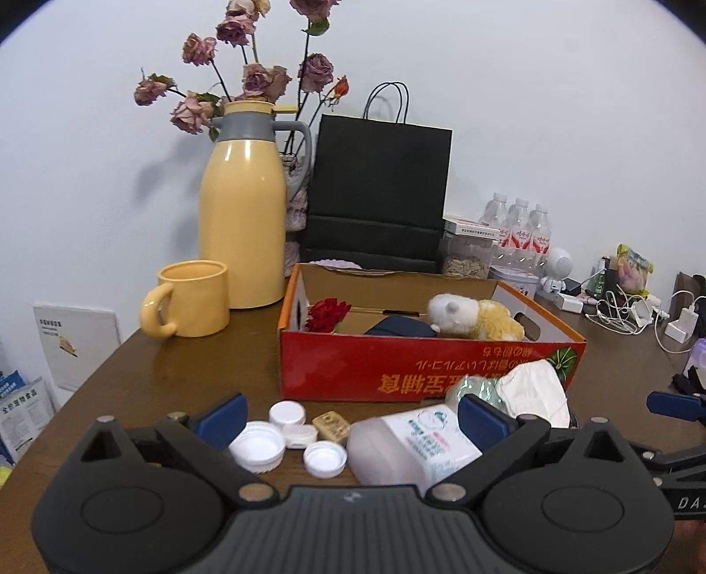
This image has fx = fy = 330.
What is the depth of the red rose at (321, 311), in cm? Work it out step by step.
Physical size ≈ 3.5 cm
Opposite edges: (313, 305), (336, 323)
Size in pixels = √((336 - 313)² + (323 - 305)²) = 29 px
Depth = focal length × physical size / size in pixels = 330 × 3.5 / 29 = 39.8 cm
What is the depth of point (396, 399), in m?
0.295
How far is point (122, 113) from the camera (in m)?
0.543
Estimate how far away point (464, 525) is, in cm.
4.9
